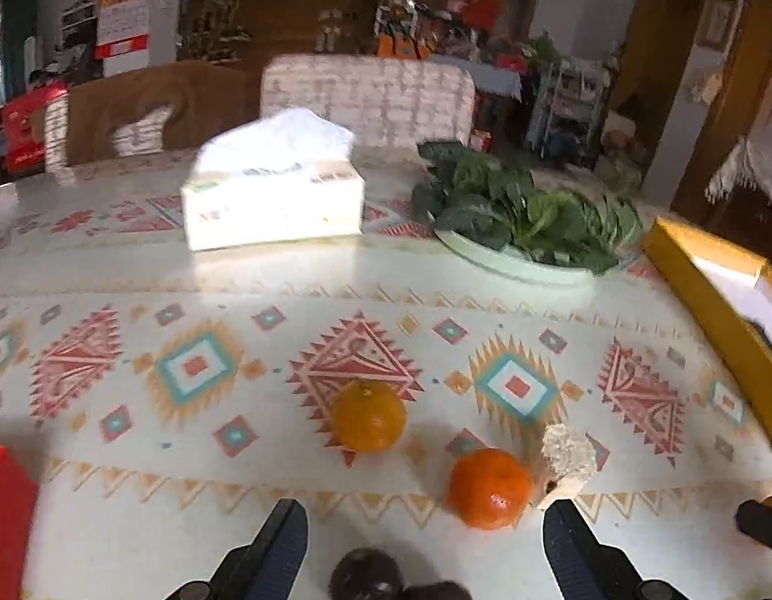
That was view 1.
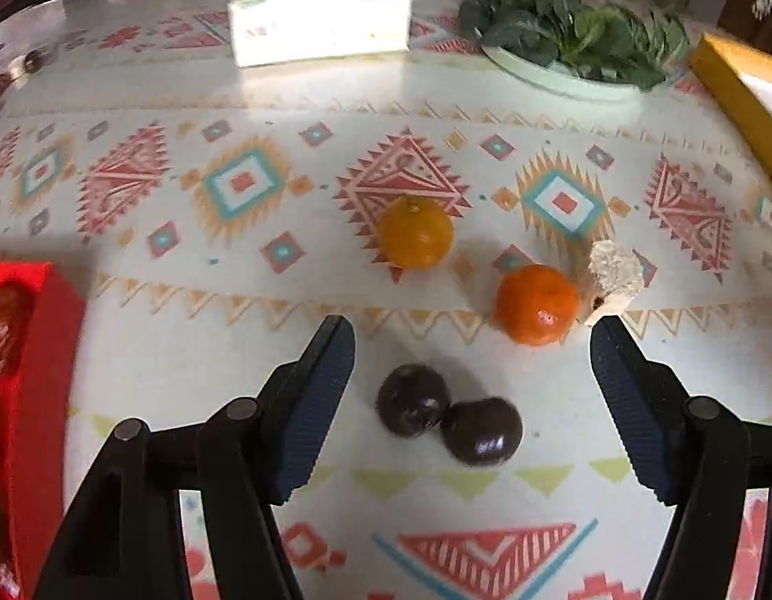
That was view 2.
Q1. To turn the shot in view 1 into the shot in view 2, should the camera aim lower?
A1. yes

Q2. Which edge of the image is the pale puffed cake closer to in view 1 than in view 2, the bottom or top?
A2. bottom

